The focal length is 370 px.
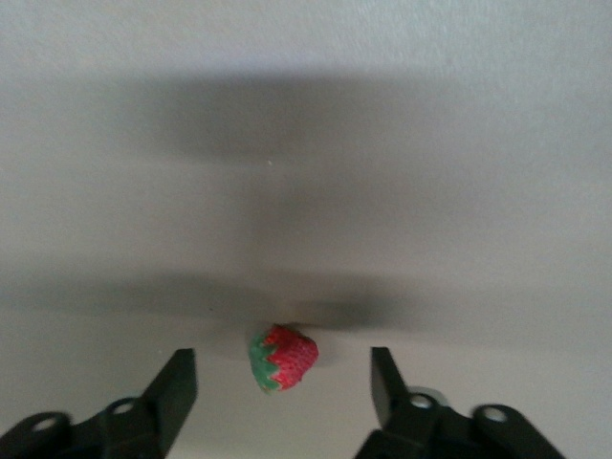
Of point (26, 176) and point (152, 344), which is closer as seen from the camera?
point (26, 176)

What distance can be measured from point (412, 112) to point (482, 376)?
0.478 ft

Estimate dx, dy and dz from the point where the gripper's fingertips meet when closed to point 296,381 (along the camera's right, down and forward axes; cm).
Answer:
(0.5, 1.7, 2.5)

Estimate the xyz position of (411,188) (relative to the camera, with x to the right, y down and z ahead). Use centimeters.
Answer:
(4.5, -1.8, 16.2)

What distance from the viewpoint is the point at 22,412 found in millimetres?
251

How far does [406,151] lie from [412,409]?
9.9 cm

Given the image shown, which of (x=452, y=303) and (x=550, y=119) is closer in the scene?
(x=550, y=119)

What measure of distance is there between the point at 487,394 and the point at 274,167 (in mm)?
169

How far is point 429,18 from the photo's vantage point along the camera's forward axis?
0.445 feet

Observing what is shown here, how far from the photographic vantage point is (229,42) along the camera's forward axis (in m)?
0.15

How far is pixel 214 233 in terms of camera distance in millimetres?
181

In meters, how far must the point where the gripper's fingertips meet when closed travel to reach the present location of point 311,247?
0.06

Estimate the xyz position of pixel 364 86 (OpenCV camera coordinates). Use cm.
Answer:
(2.3, -5.8, 14.8)

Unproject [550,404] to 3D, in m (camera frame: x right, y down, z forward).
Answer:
(0.133, 0.096, 0.202)

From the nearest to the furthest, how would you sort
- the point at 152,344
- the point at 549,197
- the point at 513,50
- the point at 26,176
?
the point at 513,50
the point at 549,197
the point at 26,176
the point at 152,344

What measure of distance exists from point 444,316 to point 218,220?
0.12 meters

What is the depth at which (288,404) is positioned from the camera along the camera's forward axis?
22.2 cm

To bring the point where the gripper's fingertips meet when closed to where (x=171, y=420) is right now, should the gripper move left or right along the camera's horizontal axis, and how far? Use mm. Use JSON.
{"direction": "left", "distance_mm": 37}

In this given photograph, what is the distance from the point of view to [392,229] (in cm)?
17.1

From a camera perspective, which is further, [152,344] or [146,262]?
[152,344]

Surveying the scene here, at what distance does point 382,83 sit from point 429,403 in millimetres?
117

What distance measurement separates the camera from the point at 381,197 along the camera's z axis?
6.50 inches

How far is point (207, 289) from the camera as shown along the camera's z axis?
7.66 inches

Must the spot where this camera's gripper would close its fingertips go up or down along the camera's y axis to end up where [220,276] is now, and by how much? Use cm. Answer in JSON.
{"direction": "up", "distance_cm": 3.6}

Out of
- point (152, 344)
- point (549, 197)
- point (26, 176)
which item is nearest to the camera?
point (549, 197)

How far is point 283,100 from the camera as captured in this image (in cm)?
15.3

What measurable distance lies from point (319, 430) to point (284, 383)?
0.07 m
